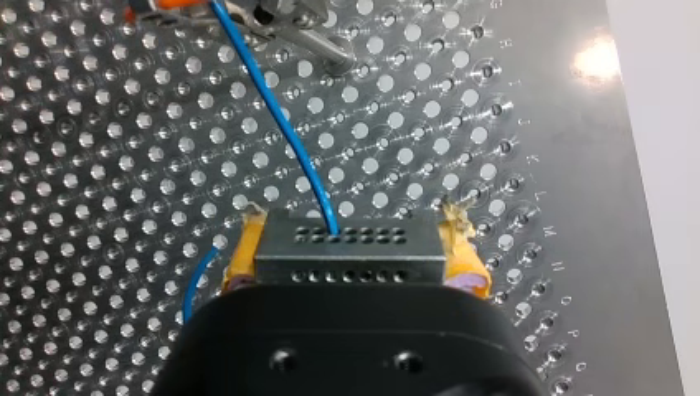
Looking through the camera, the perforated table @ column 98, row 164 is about 0.303 metres away.
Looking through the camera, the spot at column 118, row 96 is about 0.293 metres away.
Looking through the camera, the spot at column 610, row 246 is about 0.288 metres away.
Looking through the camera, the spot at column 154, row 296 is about 0.316 metres away.
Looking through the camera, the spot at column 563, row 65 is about 0.274 metres away.
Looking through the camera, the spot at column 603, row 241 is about 0.288 metres away.
